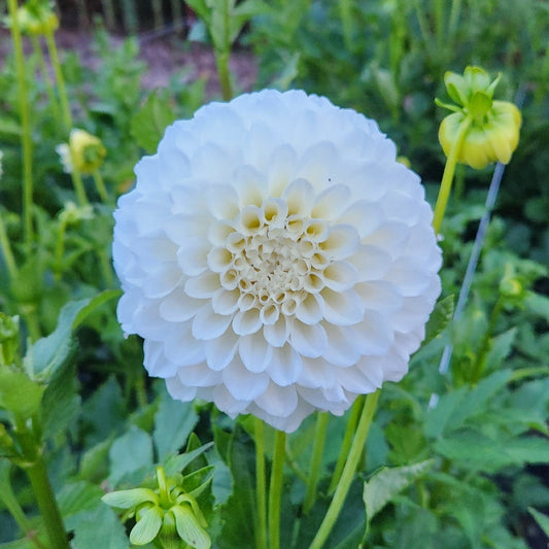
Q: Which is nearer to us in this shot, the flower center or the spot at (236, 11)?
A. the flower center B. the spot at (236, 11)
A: A
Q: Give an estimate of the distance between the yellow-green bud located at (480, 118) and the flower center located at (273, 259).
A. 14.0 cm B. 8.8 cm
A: B
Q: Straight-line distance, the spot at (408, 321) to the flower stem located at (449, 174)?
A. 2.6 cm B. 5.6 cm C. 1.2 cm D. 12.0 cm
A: B
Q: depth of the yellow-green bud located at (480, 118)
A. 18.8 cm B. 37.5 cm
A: B
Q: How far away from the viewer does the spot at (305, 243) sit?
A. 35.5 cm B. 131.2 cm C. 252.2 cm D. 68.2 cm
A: A
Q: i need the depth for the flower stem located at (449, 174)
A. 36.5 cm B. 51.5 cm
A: A
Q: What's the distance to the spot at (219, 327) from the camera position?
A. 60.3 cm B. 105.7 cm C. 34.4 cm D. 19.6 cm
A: C
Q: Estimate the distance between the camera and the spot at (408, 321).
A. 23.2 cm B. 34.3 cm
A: B
